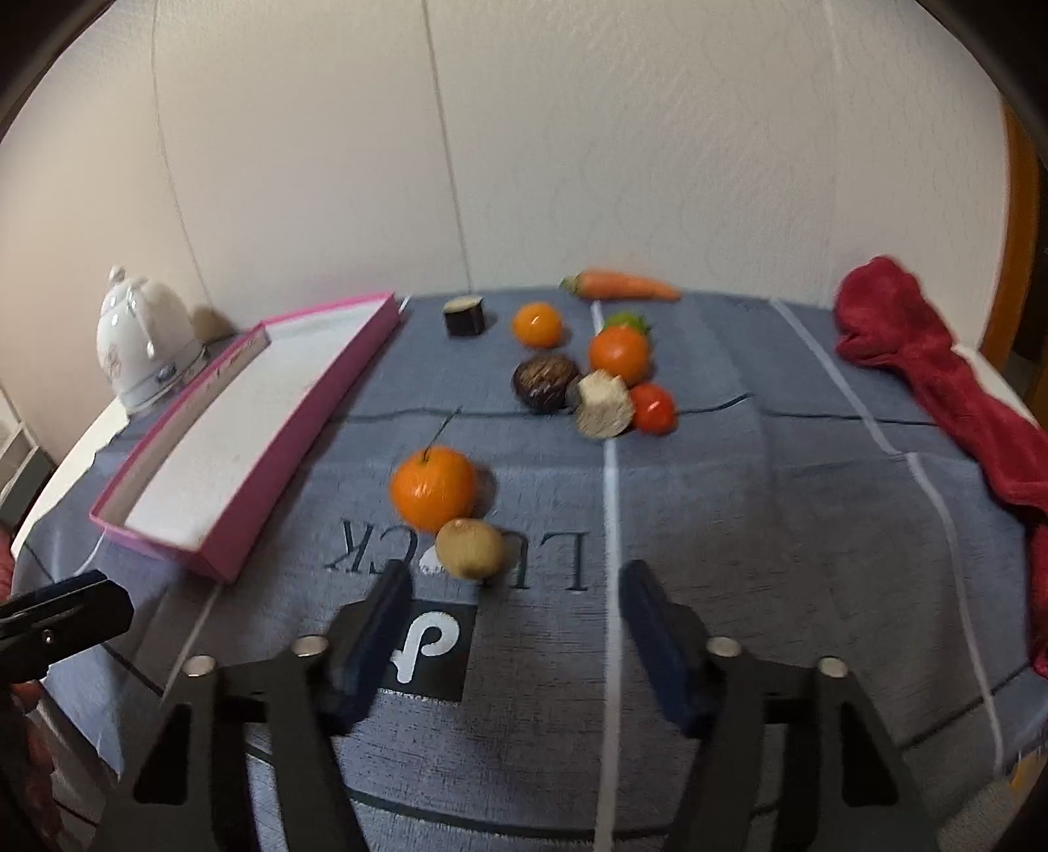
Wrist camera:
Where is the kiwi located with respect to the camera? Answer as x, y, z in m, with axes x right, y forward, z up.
(-0.017, 0.151, -0.035)
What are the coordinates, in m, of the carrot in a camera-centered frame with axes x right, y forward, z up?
(0.095, 0.335, 0.157)
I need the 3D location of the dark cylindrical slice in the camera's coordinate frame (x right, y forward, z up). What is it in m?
(-0.040, 0.310, 0.114)
